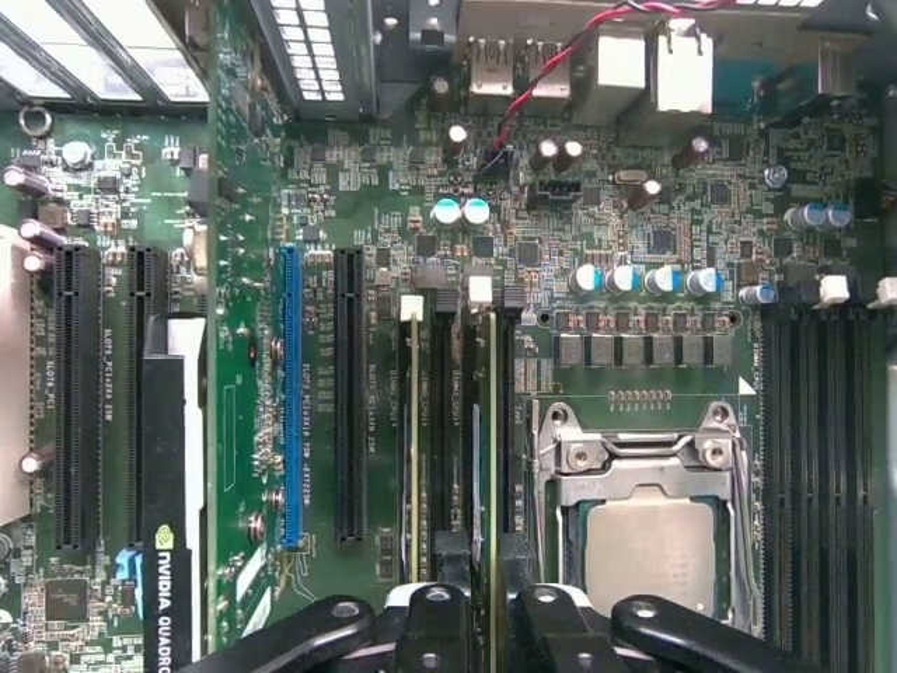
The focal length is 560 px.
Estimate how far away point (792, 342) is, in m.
0.187
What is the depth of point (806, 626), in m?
0.188
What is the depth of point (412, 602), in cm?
10.3
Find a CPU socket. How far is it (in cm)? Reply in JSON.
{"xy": [648, 520], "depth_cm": 17.9}
